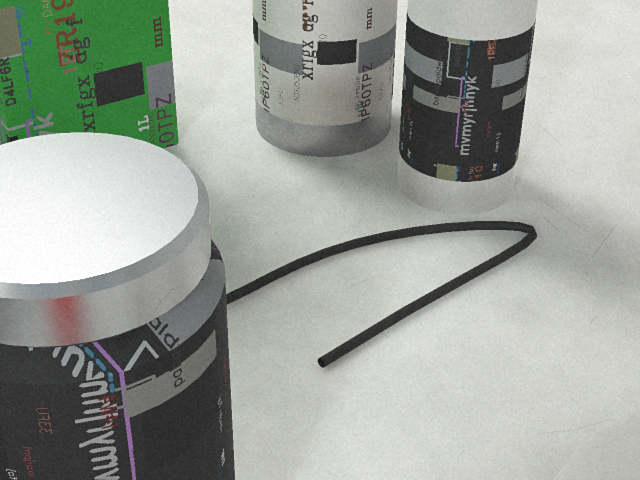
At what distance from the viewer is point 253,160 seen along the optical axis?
0.457 meters

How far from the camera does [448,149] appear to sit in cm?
41.0

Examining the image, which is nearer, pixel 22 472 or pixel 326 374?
pixel 22 472

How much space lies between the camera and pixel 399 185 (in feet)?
1.443

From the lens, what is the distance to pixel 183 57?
21.17 inches

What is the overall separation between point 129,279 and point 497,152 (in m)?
0.240

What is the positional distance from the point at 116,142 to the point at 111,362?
2.13 inches

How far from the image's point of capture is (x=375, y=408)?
336 mm

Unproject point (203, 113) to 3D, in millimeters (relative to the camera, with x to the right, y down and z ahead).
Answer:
(-52, -57, 491)

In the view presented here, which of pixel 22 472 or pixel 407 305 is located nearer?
pixel 22 472

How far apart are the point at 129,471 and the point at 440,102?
22.0cm

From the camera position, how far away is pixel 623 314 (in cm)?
37.5

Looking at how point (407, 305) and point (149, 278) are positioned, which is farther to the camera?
point (407, 305)

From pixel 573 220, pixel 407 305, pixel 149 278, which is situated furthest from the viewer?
pixel 573 220

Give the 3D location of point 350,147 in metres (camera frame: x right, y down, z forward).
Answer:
(0.013, -0.039, 0.460)

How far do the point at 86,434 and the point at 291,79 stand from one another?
25.6cm

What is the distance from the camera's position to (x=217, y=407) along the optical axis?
235 mm

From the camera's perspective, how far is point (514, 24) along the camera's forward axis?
38.4cm

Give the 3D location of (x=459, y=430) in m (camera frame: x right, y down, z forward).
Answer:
(0.042, 0.057, 0.329)

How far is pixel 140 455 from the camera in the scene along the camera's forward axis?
219 millimetres

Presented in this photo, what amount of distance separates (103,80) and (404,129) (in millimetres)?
120

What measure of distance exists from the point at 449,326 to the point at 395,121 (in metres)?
0.143

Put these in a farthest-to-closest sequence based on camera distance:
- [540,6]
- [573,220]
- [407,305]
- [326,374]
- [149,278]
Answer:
1. [540,6]
2. [573,220]
3. [407,305]
4. [326,374]
5. [149,278]
